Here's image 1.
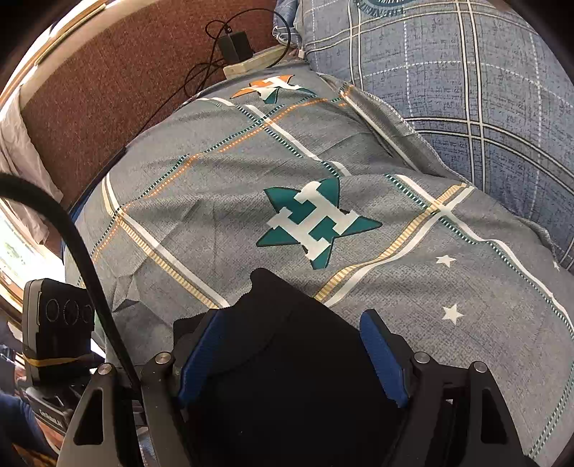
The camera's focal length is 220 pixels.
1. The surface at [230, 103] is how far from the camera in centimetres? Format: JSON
{"estimate_cm": 23.3}
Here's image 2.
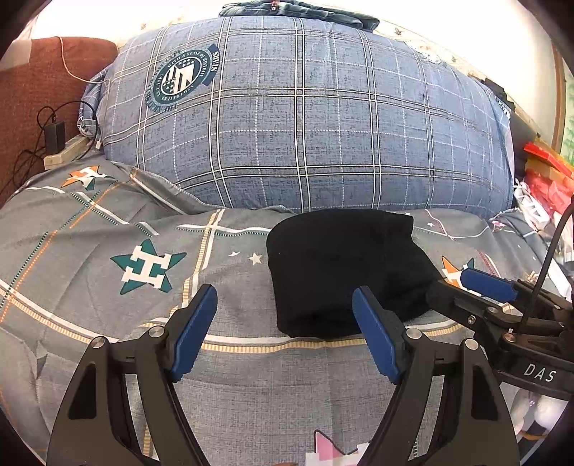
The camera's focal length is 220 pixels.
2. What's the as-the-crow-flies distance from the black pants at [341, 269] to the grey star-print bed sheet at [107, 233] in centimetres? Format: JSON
{"estimate_cm": 31.6}
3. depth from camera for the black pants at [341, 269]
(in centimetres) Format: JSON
{"estimate_cm": 20.6}
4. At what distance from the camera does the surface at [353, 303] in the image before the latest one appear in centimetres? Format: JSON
{"estimate_cm": 14.9}
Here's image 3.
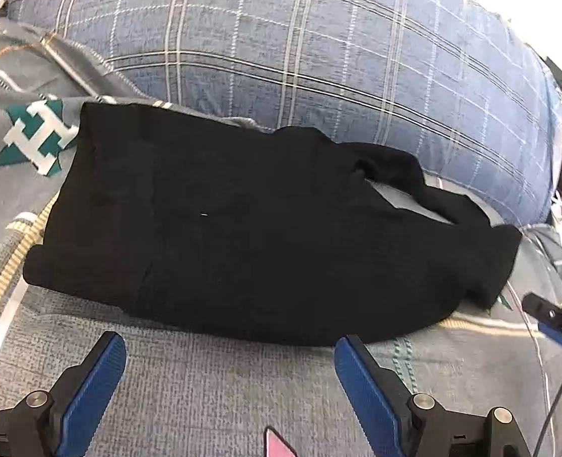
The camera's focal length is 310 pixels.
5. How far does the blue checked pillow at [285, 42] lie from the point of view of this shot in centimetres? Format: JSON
{"estimate_cm": 36.6}
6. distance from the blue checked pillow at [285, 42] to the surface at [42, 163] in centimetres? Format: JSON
{"estimate_cm": 32.9}
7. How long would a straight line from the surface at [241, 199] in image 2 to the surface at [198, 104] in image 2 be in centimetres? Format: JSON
{"estimate_cm": 21.0}
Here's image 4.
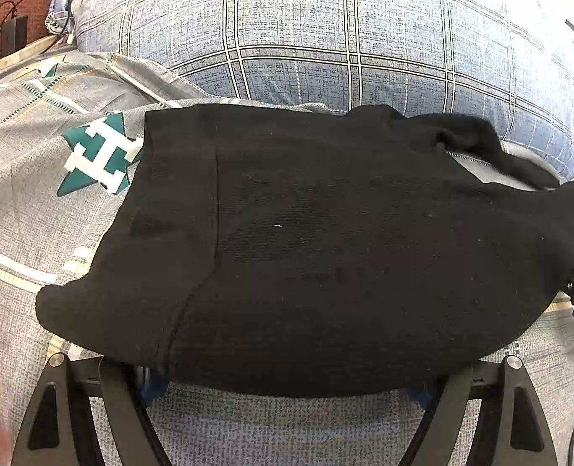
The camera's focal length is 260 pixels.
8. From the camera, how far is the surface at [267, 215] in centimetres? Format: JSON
{"estimate_cm": 14.0}
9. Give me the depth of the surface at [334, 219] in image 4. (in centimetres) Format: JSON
{"estimate_cm": 14.1}
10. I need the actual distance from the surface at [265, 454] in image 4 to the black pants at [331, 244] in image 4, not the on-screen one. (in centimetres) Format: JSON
{"estimate_cm": 10.2}
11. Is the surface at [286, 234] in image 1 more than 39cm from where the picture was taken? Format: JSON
{"estimate": false}
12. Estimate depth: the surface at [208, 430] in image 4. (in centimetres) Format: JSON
{"estimate_cm": 7.7}
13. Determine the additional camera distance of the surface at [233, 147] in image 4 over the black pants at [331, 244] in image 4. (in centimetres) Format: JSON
{"estimate_cm": 5.8}
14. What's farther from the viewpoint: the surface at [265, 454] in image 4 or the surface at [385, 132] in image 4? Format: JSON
{"estimate": "surface at [385, 132] in image 4"}
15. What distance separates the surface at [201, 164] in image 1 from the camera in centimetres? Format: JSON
{"estimate_cm": 20.8}
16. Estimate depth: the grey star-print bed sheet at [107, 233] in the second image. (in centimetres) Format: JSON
{"estimate_cm": 24.6}
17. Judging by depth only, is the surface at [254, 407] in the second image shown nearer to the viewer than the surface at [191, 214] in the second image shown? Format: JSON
{"estimate": true}
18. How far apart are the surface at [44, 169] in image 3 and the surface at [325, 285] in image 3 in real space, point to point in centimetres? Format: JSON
{"estimate_cm": 23.9}
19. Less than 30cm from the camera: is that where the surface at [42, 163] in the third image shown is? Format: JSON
{"estimate": true}
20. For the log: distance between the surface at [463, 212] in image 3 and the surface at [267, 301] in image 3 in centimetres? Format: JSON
{"estimate_cm": 36.1}
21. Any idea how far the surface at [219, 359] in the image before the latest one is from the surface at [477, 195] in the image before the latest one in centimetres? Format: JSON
{"estimate_cm": 62.4}
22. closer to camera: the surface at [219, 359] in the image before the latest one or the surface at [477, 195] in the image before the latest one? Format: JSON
{"estimate": "surface at [219, 359] in the image before the latest one"}
